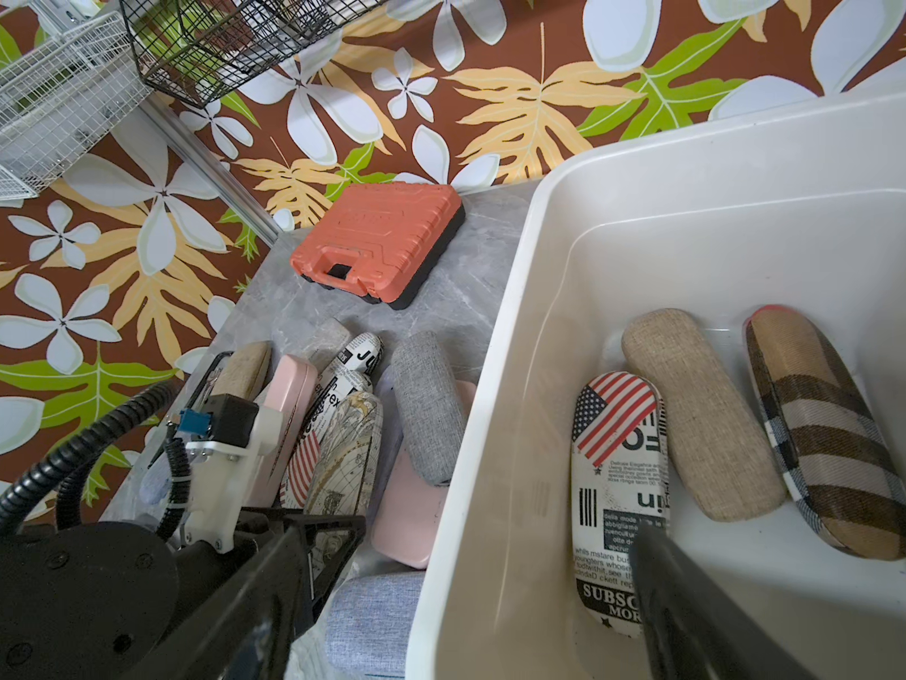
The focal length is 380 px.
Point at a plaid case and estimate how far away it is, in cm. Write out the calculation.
Location: (840, 473)
Opposite edges: (777, 458), (871, 415)
Apparent span = √((871 − 777)² + (458 − 415)²) = 103 px
Actual span ≈ 6.3 cm
Depth = focal length × actual span / apparent span = 380 × 6.3 / 103 = 23.2 cm
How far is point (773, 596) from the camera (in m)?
0.236
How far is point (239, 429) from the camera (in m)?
0.250
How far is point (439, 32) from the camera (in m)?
0.483
